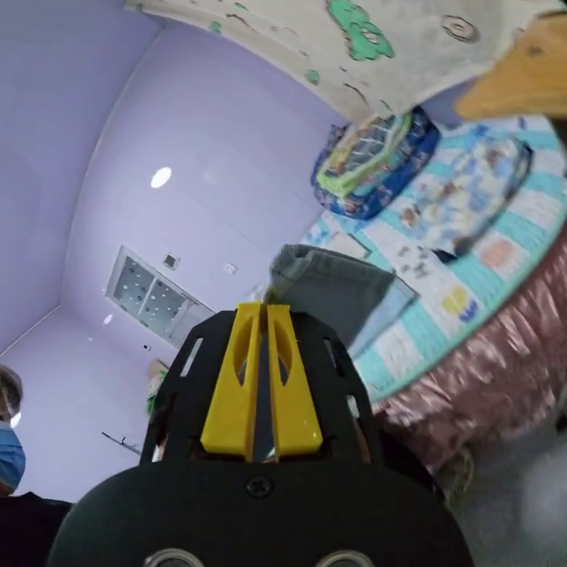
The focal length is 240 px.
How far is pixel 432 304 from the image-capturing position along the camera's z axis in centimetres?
45.7

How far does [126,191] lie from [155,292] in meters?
1.13

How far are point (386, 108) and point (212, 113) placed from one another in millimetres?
1454

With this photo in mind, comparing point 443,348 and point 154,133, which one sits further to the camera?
point 154,133

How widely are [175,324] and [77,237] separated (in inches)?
64.73

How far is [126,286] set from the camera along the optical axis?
94.76 inches

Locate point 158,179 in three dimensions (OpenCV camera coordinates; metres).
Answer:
(-1.119, -0.981, 1.891)

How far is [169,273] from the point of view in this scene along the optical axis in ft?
7.54

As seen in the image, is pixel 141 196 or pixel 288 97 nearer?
pixel 288 97

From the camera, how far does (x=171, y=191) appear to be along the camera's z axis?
1.94 metres

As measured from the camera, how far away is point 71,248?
2220mm

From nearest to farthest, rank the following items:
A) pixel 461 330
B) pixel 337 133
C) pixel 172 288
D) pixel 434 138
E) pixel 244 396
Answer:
pixel 244 396, pixel 461 330, pixel 434 138, pixel 337 133, pixel 172 288

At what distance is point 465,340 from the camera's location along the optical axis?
15.29 inches

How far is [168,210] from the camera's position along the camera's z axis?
2018 mm

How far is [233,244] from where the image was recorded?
212.7cm

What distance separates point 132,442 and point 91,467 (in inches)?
24.48

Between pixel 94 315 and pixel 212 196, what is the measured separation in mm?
2422

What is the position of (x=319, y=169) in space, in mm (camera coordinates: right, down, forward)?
(275, -841, 1655)

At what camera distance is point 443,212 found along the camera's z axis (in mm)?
565

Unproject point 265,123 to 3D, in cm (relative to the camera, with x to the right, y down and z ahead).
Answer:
(-11.7, -130.3, 170.1)

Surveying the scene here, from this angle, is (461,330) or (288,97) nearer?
(461,330)

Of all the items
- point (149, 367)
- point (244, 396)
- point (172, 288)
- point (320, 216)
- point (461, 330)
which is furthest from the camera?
point (149, 367)

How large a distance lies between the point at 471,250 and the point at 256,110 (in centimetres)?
190.4
